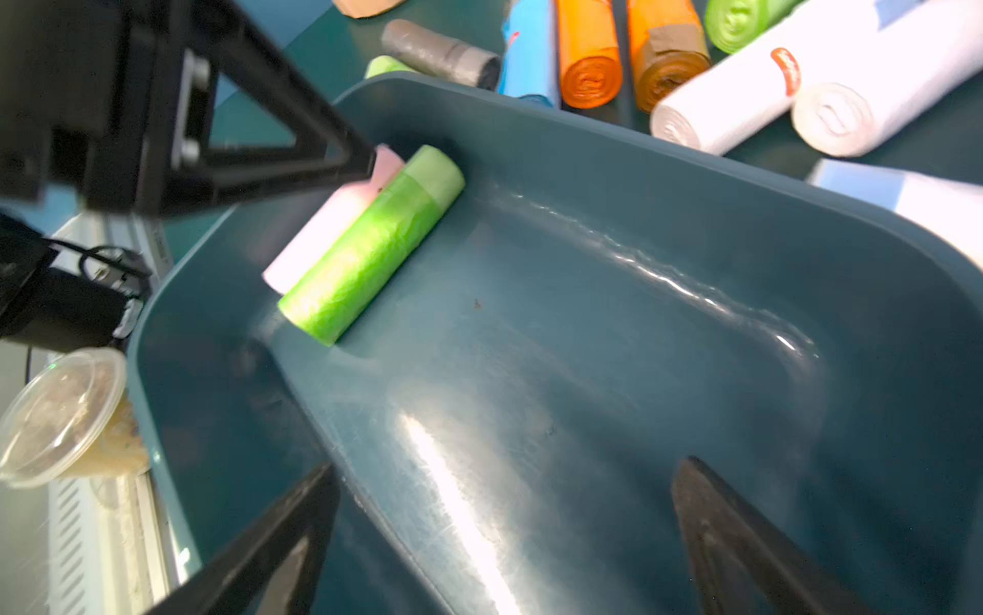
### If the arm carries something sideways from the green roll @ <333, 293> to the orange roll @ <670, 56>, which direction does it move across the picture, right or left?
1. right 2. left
1

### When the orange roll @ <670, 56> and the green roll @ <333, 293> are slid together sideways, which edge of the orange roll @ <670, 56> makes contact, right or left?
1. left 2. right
1

